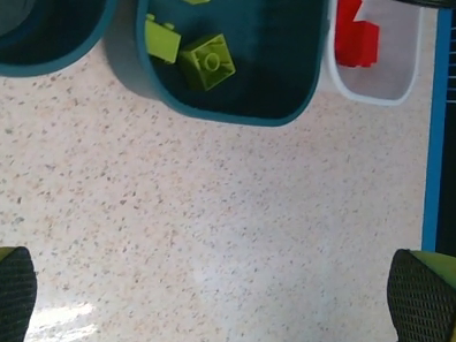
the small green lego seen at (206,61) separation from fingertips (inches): 9
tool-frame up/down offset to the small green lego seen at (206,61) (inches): 2 down
